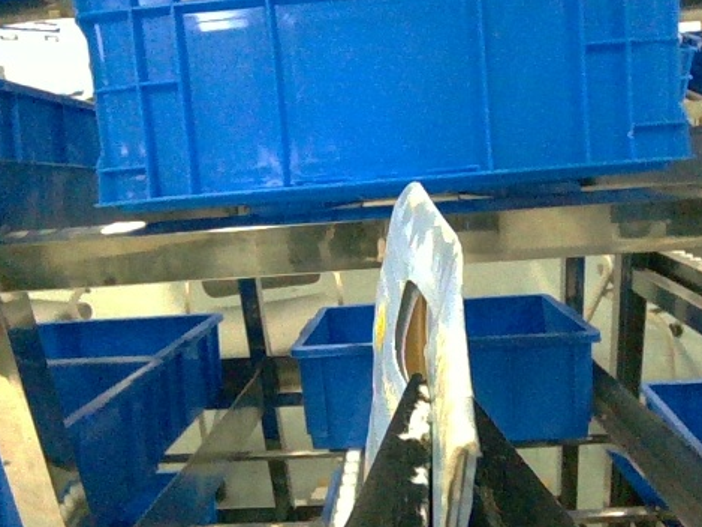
Now determine: the surface at (253, 315) or the large blue bin at (377, 53), which is farther from the camera? Answer in a sentence.

Of the pair the surface at (253, 315) and the large blue bin at (377, 53), the one farther out is the surface at (253, 315).

Determine whether the surface at (451, 369) or the surface at (517, 428) is closer to the camera. Answer in a sentence.

Between the surface at (517, 428) and the surface at (451, 369), the nearer to the camera turns out to be the surface at (451, 369).

Give the depth of the surface at (211, 366) relative to the camera. Answer in a sentence.

From the viewpoint of this photo, the surface at (211, 366) is 1167 mm away.

Find the distance between the surface at (250, 349) and the camera. Answer in a sentence.

In camera coordinates, the surface at (250, 349) has a depth of 1195 mm.

Report the depth value at the surface at (298, 131). Answer in a sentence.

In this image, the depth of the surface at (298, 131) is roughly 422 mm.

Where along the depth axis is the surface at (578, 98), counting from the camera? Answer in a sentence.

From the look of it, the surface at (578, 98) is 399 mm from the camera.

